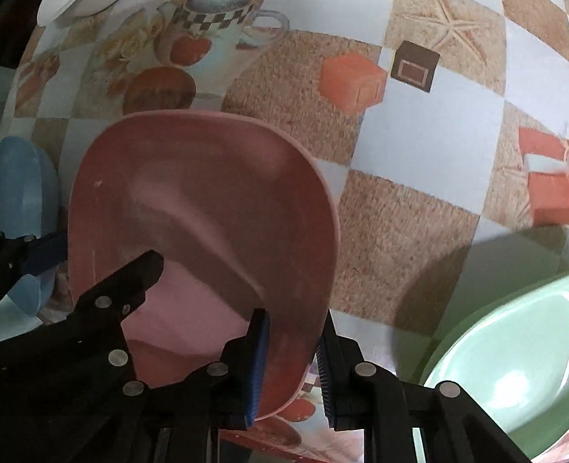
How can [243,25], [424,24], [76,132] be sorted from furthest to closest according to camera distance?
1. [76,132]
2. [243,25]
3. [424,24]

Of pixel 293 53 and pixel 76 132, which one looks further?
pixel 76 132

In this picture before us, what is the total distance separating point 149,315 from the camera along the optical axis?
147 millimetres

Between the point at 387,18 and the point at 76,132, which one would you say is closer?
the point at 387,18

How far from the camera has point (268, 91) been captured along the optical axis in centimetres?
13.5

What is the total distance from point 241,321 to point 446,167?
0.441 feet

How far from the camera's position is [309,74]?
130 mm

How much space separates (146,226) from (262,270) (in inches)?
2.76

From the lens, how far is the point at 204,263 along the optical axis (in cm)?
13.9

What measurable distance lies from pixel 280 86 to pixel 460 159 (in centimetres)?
10.3

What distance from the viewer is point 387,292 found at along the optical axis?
0.136 metres

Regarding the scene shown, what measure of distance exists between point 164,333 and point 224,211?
8.5 centimetres

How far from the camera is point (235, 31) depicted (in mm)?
134

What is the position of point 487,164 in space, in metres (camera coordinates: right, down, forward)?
(0.109, -0.037, 0.115)

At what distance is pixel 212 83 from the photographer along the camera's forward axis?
138 mm

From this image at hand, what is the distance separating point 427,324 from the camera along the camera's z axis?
133 millimetres

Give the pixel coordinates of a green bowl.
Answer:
(524, 351)

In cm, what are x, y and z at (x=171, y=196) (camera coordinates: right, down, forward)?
(-5.9, -1.9, 13.6)
